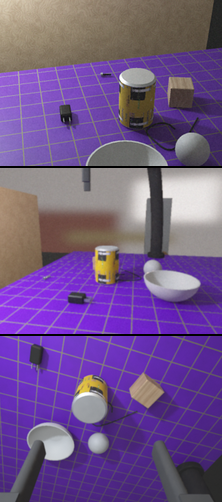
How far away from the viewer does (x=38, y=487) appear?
2.205 ft

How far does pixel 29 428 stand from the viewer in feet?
1.680

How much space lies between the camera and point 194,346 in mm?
402

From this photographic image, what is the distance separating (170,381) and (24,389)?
0.372 m

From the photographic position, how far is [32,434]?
0.490 m

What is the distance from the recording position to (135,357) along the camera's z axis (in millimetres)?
409

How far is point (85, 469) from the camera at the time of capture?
0.614 m

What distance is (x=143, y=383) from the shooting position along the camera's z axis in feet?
1.290

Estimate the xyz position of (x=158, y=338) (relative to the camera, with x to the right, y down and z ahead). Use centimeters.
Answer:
(10.1, -17.4, 39.0)

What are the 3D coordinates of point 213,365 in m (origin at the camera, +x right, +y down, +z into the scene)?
(0.233, -0.122, 0.427)

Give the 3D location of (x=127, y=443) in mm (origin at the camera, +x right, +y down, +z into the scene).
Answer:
(49, 76, 551)

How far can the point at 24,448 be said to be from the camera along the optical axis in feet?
1.831

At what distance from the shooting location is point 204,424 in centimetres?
51.6
